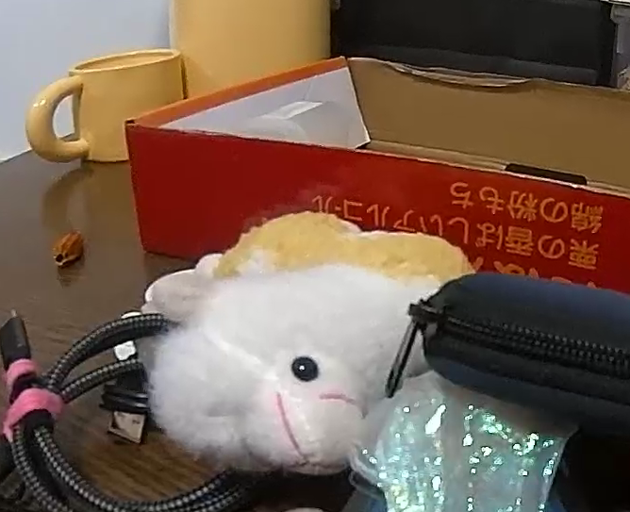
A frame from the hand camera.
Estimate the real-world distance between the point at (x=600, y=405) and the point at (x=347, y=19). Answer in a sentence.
A string stretched from the point at (x=600, y=405) to the point at (x=347, y=19) would measure 60.7 cm.
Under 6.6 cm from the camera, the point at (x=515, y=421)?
No
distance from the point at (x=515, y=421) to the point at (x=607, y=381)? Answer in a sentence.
The actual distance between the point at (x=515, y=421) and the point at (x=607, y=381) is close to 2.0 cm.
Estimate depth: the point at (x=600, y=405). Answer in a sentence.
The scene depth at the point at (x=600, y=405) is 12.2 cm.
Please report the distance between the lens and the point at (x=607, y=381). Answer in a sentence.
The point at (x=607, y=381) lies at roughly 12.3 cm from the camera.
